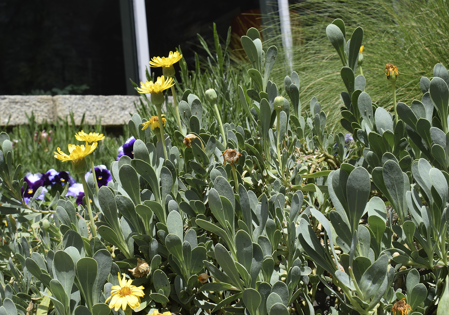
(1) Quick check: how far is the yellow daisy flower at pixel (75, 152) from the stone block at pixel (97, 107)?
[A] 3.048 m [B] 0.804 m [C] 1.955 m [D] 1.254 m
Solution: [C] 1.955 m
(2) Not the pixel distance, the real one: how far is the flower stem at pixel (88, 207) from the plant stem at pixel (278, 141)?
[A] 0.147 m [B] 0.517 m [C] 0.276 m [D] 0.079 m
Solution: [C] 0.276 m
(3) How broad is the plant stem at pixel (278, 141)? Report lengths in metres.
Solution: 0.004 m
(4) Is the flower stem at pixel (88, 207) or the stone block at pixel (97, 107) the nearer one?
[A] the stone block [B] the flower stem
Solution: [B] the flower stem
(5) I need the length of the yellow daisy flower at pixel (75, 152).
[A] 0.027 m [B] 0.013 m [C] 0.056 m [D] 0.006 m
Solution: [C] 0.056 m
